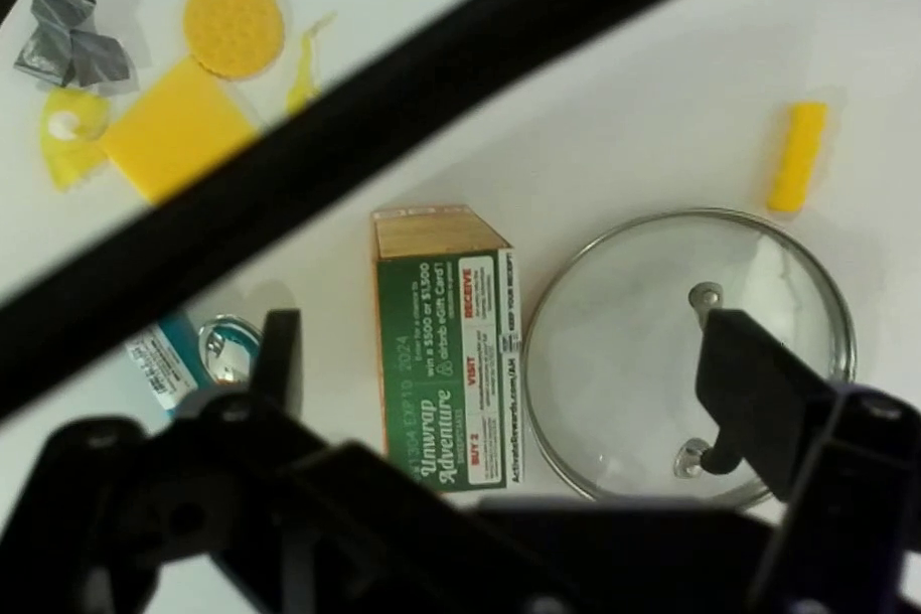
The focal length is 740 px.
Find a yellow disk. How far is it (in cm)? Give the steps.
Pixel: (233, 25)
Edge pixels: (186, 45), (279, 8)
Apparent size = sqrt((279 - 186)**2 + (45 - 8)**2) = 100 px
Physical size ~ 4.8 cm
Distance = focal length * physical size / apparent size = 740 * 4.8 / 100 = 35.5 cm
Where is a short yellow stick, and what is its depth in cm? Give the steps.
Pixel: (797, 157)
Edge pixels: (784, 211), (811, 102)
Apparent size = sqrt((811 - 784)**2 + (211 - 102)**2) = 112 px
Physical size ~ 5.3 cm
Distance = focal length * physical size / apparent size = 740 * 5.3 / 112 = 35.0 cm
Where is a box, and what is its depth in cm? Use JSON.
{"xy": [446, 363], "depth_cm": 26.3}
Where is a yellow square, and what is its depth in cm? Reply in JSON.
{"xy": [184, 126], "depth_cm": 36.4}
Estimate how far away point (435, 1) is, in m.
0.353
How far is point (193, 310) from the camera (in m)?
0.384
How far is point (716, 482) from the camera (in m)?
0.397
